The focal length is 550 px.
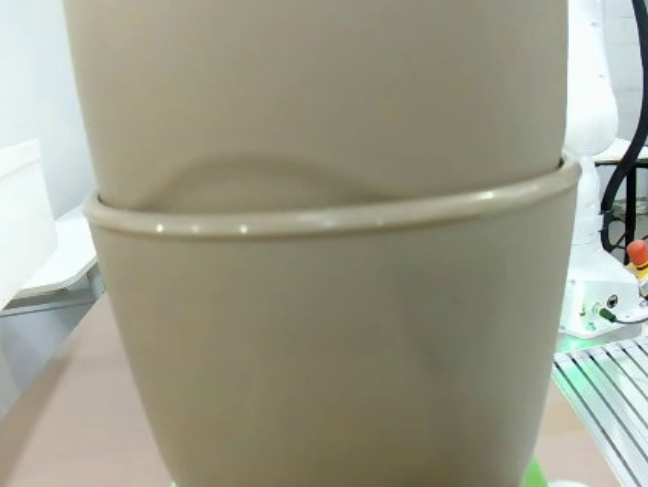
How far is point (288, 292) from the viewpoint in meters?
0.06

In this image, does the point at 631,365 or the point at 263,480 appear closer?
the point at 263,480

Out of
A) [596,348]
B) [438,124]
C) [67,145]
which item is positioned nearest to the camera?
[438,124]

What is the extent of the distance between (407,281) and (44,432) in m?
0.58

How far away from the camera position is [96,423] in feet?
1.72

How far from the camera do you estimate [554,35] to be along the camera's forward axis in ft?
0.21

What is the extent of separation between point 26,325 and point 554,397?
2.06m

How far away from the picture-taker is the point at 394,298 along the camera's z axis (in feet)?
0.20

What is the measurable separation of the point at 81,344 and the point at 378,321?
746mm

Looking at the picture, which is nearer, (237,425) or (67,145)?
(237,425)

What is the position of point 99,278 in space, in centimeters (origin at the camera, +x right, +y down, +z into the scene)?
(-50.9, 7.5, 118.6)

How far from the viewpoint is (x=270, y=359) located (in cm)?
6.6

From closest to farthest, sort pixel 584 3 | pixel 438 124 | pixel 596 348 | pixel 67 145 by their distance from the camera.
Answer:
1. pixel 438 124
2. pixel 584 3
3. pixel 596 348
4. pixel 67 145

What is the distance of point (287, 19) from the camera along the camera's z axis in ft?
0.18

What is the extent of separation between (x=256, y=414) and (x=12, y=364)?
219.4 cm

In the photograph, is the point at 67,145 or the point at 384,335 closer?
the point at 384,335

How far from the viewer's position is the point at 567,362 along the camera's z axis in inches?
29.68

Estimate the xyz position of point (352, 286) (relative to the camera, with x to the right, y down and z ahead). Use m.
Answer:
(0.003, 0.005, 0.061)

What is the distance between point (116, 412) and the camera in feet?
1.77

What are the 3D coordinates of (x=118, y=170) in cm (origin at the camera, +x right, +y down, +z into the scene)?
(-2.6, -1.0, 6.7)

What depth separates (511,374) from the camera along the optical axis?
0.07 metres

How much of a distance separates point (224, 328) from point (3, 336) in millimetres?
2162
